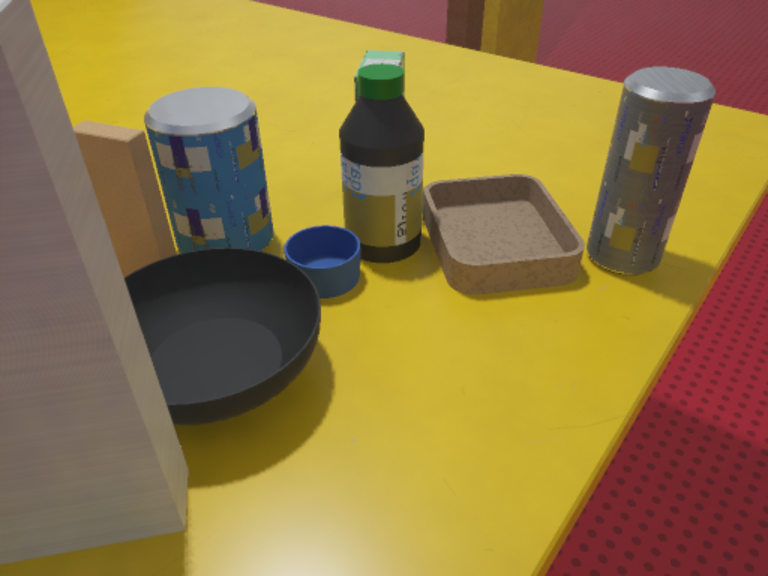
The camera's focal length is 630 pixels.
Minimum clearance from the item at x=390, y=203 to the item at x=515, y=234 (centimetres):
0.8 centimetres
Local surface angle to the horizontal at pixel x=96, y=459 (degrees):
90°
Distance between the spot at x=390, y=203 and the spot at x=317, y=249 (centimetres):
7.0 centimetres
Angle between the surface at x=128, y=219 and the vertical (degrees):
0°
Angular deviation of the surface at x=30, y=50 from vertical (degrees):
0°
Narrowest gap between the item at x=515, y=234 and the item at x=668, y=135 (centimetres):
1.2 centimetres
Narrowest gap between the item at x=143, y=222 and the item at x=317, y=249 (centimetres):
7.5 centimetres
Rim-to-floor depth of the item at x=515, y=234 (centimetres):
2.1 centimetres
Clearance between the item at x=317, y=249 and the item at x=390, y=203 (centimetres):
0.6 centimetres
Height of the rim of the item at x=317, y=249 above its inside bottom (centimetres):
2.5 centimetres
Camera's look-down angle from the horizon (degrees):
39°
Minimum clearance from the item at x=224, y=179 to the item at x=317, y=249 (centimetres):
3.0 centimetres
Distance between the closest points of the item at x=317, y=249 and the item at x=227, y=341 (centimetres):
1.9 centimetres
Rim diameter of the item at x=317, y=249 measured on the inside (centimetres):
4.9 centimetres
